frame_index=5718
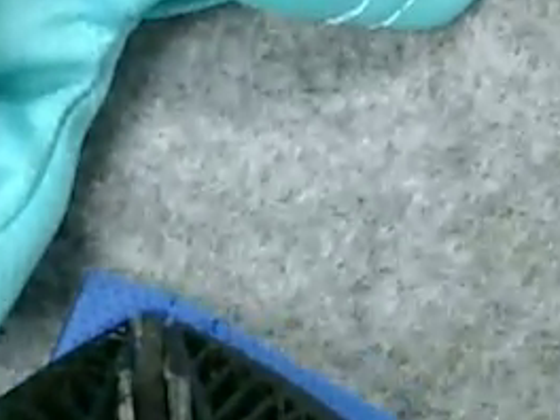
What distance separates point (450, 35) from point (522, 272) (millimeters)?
34 mm
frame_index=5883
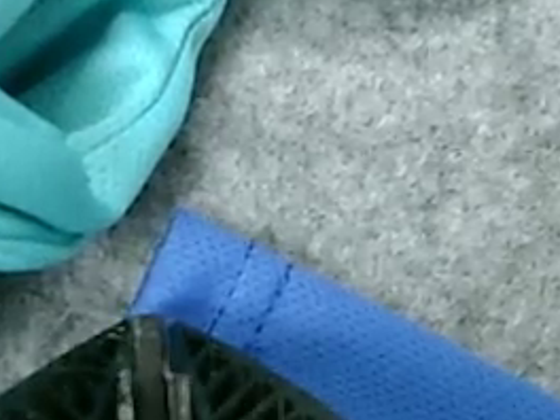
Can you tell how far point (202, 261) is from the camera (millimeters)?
134 mm
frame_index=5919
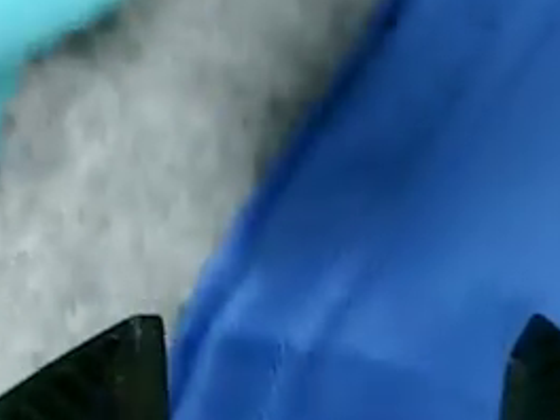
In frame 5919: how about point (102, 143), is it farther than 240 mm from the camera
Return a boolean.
False
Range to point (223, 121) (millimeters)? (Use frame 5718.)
126 mm
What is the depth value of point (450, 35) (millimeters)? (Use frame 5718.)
131 mm
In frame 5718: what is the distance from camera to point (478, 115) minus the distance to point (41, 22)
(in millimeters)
29 mm
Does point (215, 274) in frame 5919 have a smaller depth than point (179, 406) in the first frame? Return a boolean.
False
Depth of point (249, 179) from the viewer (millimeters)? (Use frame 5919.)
133 mm
